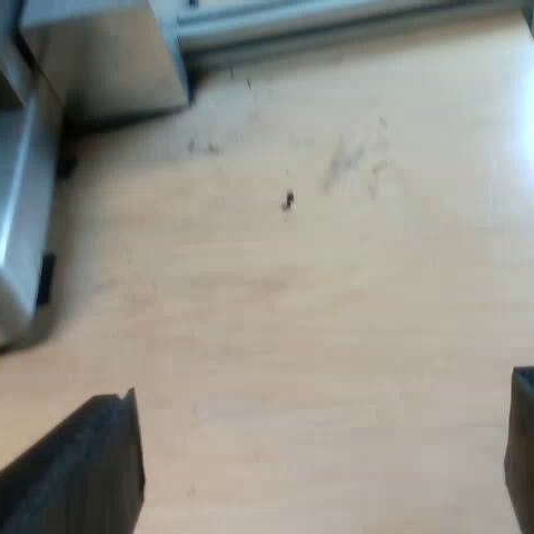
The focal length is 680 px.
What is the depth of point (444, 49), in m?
0.433
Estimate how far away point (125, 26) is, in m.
0.390
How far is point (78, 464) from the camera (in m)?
0.087
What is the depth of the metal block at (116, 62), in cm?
39.9
